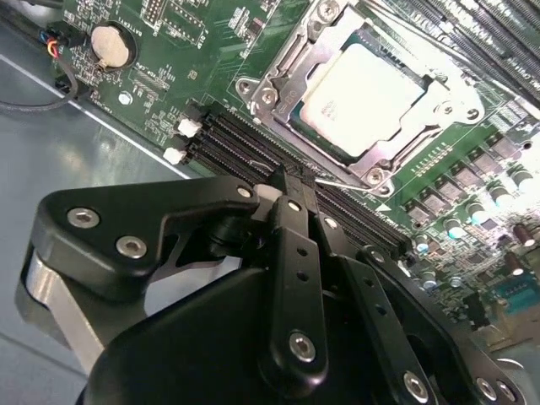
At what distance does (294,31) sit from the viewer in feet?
0.479

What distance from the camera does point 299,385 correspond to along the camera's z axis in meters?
0.058

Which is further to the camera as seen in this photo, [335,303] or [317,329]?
[335,303]

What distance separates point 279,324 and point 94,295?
3.8 cm

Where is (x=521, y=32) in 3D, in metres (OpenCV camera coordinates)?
(0.101, -0.067, 0.132)

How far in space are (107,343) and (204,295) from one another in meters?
0.020

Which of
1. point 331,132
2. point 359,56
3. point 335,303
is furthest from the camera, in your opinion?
point 331,132

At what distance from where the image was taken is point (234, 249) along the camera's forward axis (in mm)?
109

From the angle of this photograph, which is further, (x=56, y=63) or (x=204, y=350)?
(x=56, y=63)

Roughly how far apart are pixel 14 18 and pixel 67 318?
20.3 cm

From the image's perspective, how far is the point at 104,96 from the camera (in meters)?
0.188

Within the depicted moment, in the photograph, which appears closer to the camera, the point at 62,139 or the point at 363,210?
the point at 62,139

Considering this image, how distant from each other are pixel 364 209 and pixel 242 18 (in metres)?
0.120

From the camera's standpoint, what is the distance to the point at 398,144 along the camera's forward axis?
164mm

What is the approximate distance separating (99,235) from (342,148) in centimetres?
12.8

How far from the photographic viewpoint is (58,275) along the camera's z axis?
67mm

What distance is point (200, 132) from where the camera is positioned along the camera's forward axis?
0.581 feet

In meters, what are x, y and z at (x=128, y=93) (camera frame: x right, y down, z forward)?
(-0.077, -0.060, 0.184)

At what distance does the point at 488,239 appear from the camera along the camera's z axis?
0.191m

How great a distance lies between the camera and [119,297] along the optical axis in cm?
6.8

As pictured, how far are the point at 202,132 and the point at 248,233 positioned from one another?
90 millimetres

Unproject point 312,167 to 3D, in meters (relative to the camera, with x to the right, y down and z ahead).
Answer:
(0.025, -0.019, 0.188)

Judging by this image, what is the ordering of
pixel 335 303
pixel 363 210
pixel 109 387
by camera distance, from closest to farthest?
pixel 109 387, pixel 335 303, pixel 363 210
